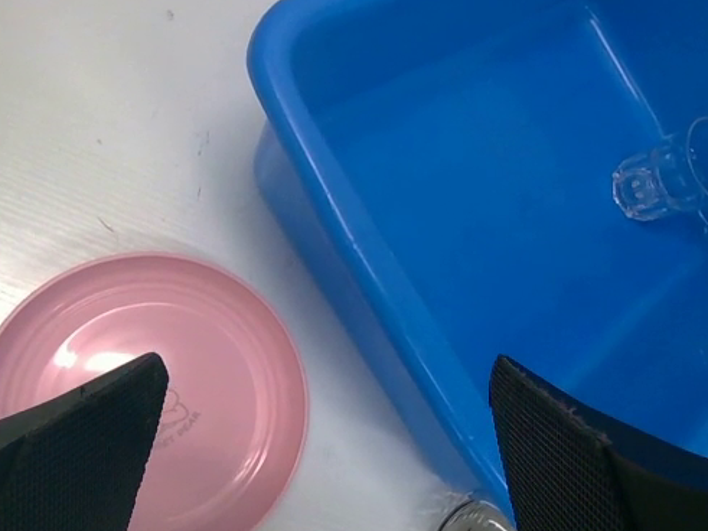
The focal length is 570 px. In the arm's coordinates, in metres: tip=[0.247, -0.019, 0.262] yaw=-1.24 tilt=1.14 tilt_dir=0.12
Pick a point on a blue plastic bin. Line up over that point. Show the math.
Blue plastic bin: pixel (457, 100)
Spot straight below the gripper: (177, 398)
Gap right in the picture ≈ 0.224 m
Gap up in the picture ≈ 0.270 m
Picture right, in the arm's axes = (cos(yaw), sin(yaw)) = (cos(-1.24), sin(-1.24)) = (0.325, -0.946)
Picture up, in the arm's axes = (-sin(yaw), cos(yaw)) = (0.946, 0.325)
Move = gap right * picture right + gap up * picture up = 0.224 * (0.325, -0.946) + 0.270 * (0.946, 0.325) = (0.328, -0.124) m
New position = tip + move = (0.247, -0.019) + (0.328, -0.124) = (0.575, -0.143) m
Distance to move = sqrt(0.328^2 + (-0.124)^2) = 0.351 m
Lined up already (within 0.02 m)? 0.351 >= 0.02, so no
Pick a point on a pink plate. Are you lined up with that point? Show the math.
Pink plate: pixel (227, 450)
Spot straight below the gripper: (177, 398)
Gap right in the picture ≈ 0.035 m
Gap up in the picture ≈ -0.034 m
Picture right, in the arm's axes = (cos(yaw), sin(yaw)) = (cos(-1.24), sin(-1.24)) = (0.325, -0.946)
Picture up, in the arm's axes = (-sin(yaw), cos(yaw)) = (0.946, 0.325)
Move = gap right * picture right + gap up * picture up = 0.035 * (0.325, -0.946) + (-0.034) * (0.946, 0.325) = (-0.021, -0.044) m
New position = tip + move = (0.247, -0.019) + (-0.021, -0.044) = (0.226, -0.063) m
Distance to move = sqrt((-0.021)^2 + (-0.044)^2) = 0.049 m
Lined up (within 0.02 m)? 0.049 >= 0.02, so no
